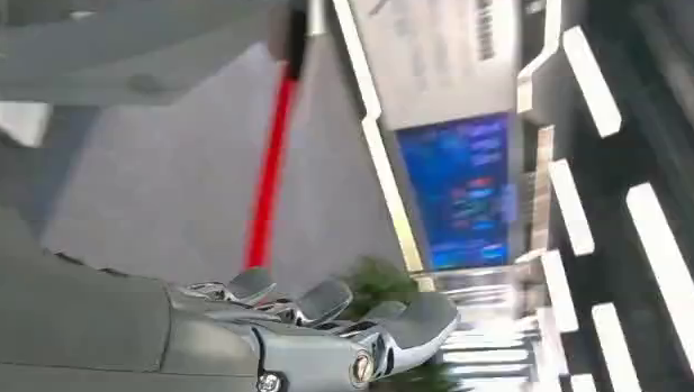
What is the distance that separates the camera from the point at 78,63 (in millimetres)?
1180

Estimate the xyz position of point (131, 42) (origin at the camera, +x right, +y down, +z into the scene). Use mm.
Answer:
(-537, -383, 1162)

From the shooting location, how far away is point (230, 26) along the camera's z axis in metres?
1.067

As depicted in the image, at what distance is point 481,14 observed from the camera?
5.591 metres

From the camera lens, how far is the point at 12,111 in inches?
53.86

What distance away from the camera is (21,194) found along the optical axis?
56.64 inches

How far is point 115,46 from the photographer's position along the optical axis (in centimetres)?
117.1

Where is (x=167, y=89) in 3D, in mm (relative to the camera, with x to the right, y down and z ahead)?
(-487, -289, 1277)

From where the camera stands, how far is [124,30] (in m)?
1.188

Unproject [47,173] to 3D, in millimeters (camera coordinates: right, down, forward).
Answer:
(-999, -75, 1549)

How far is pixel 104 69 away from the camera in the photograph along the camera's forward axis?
3.834 feet

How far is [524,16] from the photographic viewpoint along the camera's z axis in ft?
18.234
